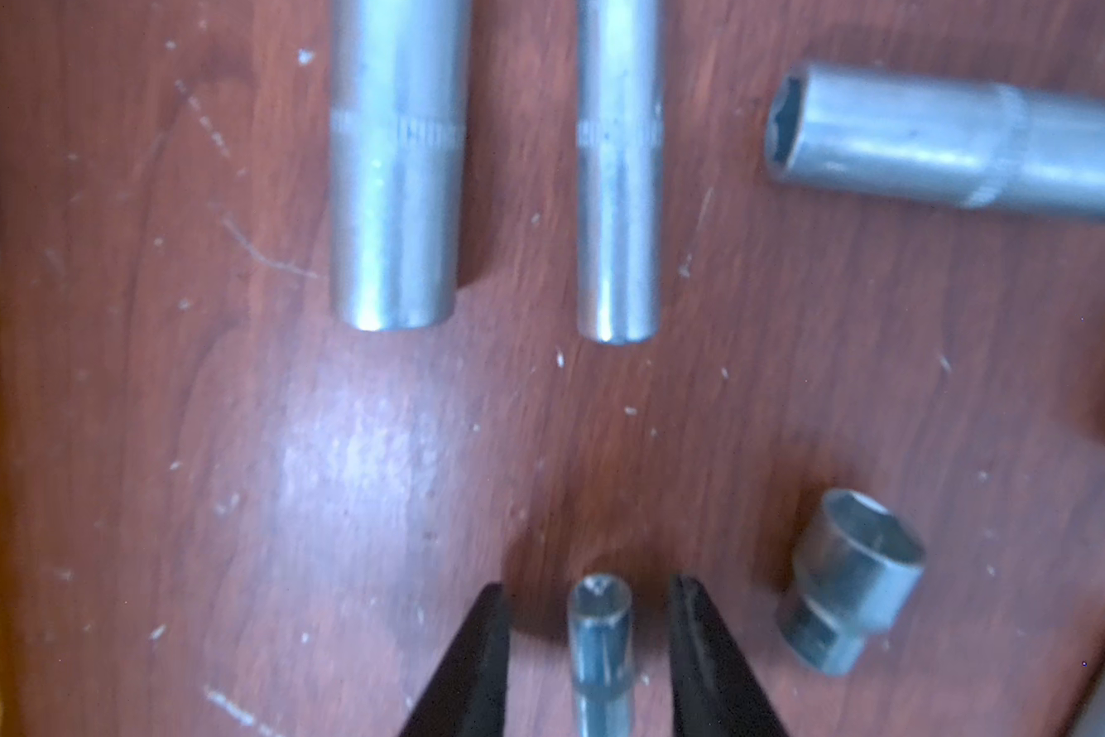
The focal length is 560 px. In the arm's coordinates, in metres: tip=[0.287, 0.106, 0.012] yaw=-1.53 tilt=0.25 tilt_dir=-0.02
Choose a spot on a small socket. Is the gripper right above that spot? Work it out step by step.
Small socket: at (602, 665)
Going straight down, the gripper lands at: (606, 620)
Gap right in the picture: about 0.000 m
Gap up in the picture: about -0.004 m
Picture right, in the arm's axes = (cos(yaw), sin(yaw)) = (cos(-1.53), sin(-1.53)) = (0.041, -0.999)
Picture up, in the arm's axes = (-sin(yaw), cos(yaw)) = (0.999, 0.041)
Move = gap right * picture right + gap up * picture up = 0.000 * (0.041, -0.999) + (-0.004) * (0.999, 0.041) = (-0.004, 0.000) m
Goal = tip + move = (0.287, 0.106) + (-0.004, 0.000) = (0.283, 0.106) m
Distance to move = sqrt((-0.004)^2 + 0.000^2) = 0.004 m
Lined up (within 0.02 m)? 0.004 < 0.02, so yes
